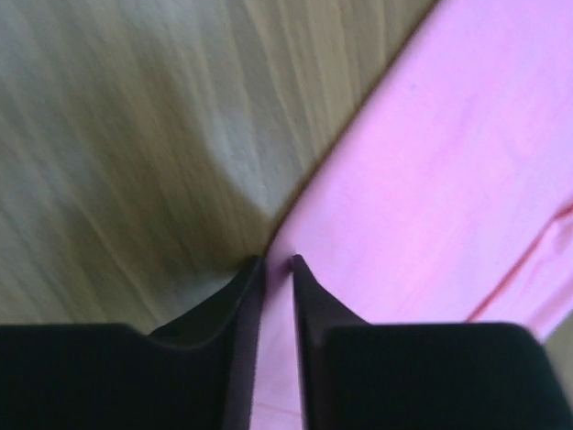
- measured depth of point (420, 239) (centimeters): 18.0
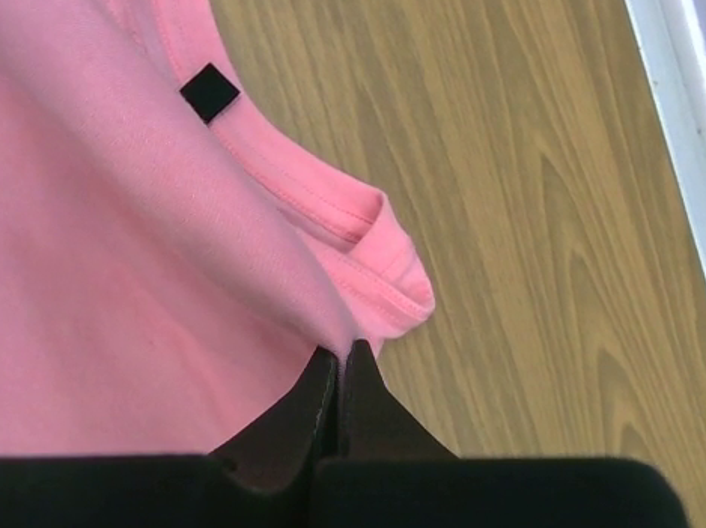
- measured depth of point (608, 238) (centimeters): 27.1
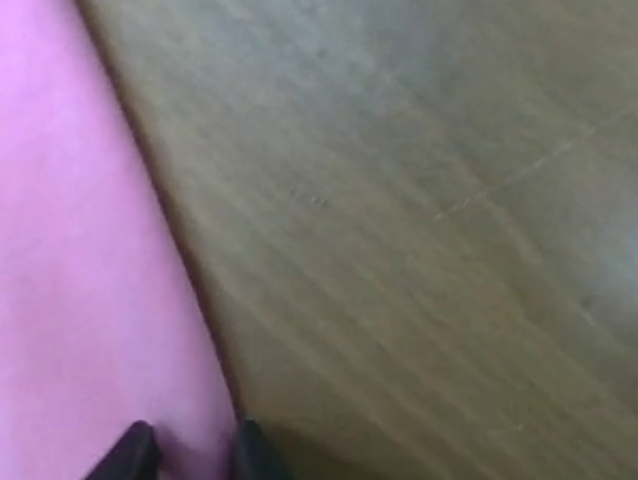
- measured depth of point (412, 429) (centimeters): 14.4
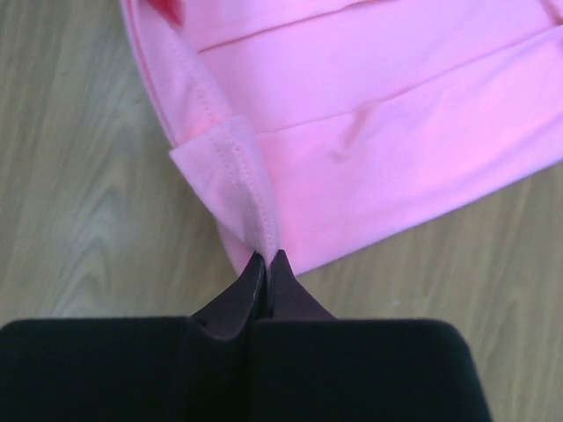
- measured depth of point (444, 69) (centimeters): 22.8
